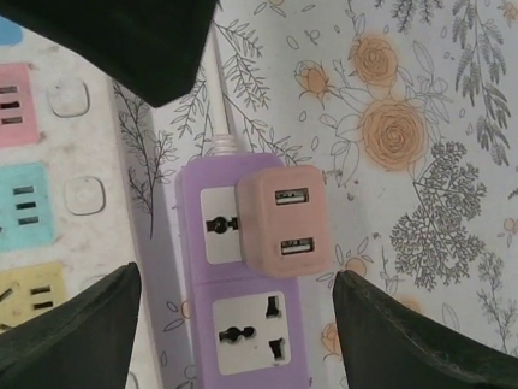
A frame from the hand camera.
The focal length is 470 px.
In this photo, which way must the purple plastic power strip travel vertically to reach the peach square plug: up or down?
A. up B. down
A.
In terms of horizontal position, is the gripper to the right of the peach square plug?
A. No B. Yes
A.
